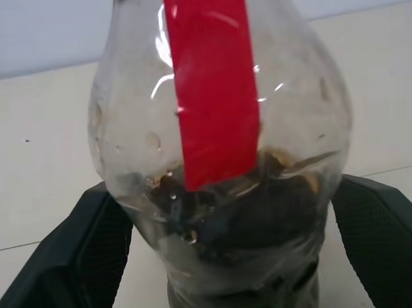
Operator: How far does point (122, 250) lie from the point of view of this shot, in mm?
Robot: 77 millimetres.
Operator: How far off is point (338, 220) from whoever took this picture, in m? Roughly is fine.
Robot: It's 0.09 metres away.
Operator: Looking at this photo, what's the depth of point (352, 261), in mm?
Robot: Its depth is about 82 millimetres.
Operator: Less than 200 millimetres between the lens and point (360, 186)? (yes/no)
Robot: Yes.
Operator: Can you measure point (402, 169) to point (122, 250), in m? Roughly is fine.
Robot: Around 0.18 metres.
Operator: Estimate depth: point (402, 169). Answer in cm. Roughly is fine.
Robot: That's 18 centimetres.
